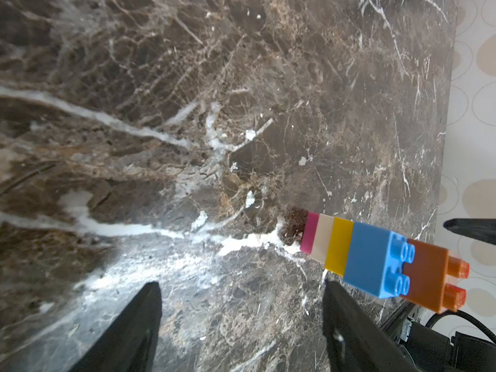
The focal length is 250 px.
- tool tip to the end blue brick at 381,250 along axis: 0.031 m
